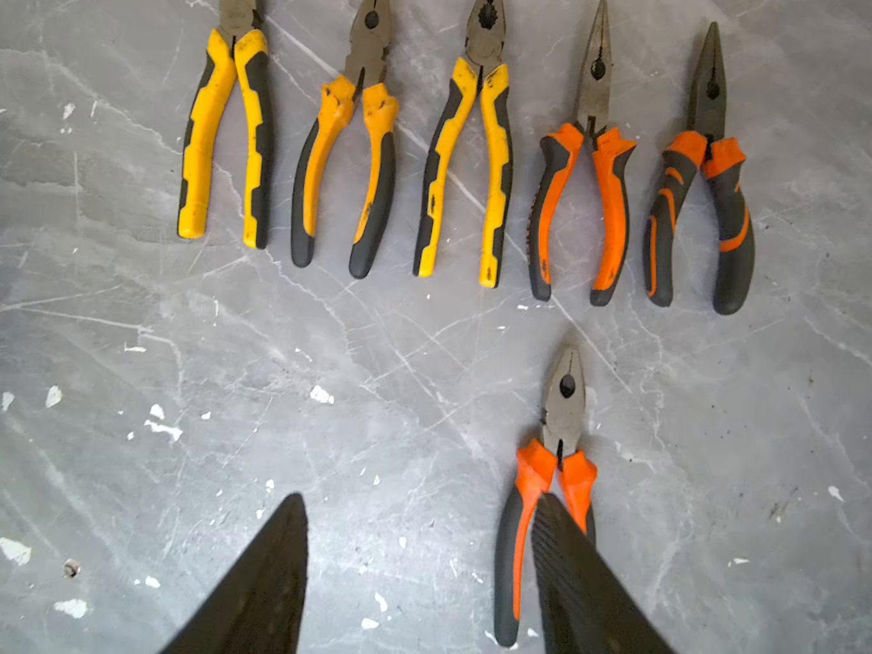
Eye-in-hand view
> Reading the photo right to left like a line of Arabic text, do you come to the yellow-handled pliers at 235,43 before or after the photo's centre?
After
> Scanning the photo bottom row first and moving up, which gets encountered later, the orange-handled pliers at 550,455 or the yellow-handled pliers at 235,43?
The yellow-handled pliers
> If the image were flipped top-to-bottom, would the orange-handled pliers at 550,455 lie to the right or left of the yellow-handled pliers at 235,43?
Right
